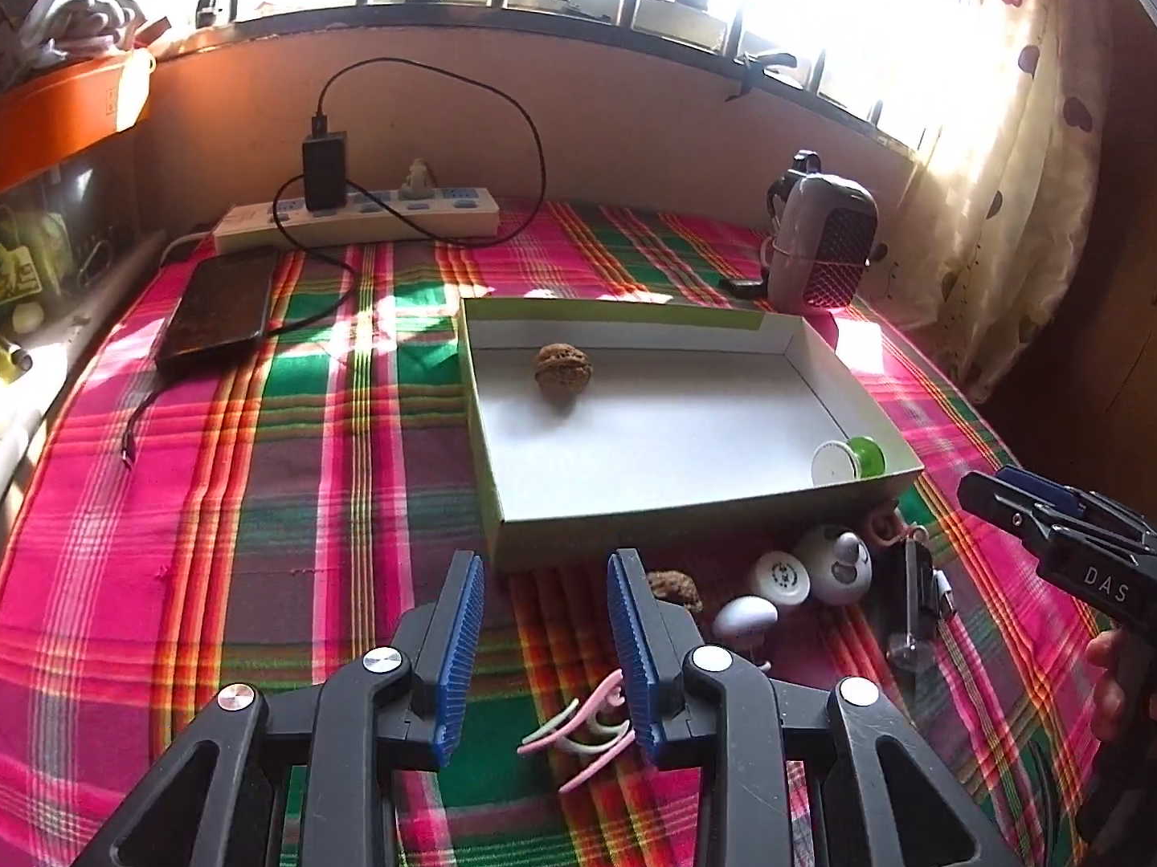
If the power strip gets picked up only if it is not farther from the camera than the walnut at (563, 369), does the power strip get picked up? No
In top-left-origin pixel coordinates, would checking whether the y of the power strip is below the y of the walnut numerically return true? Yes
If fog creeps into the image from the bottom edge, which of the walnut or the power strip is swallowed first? The walnut
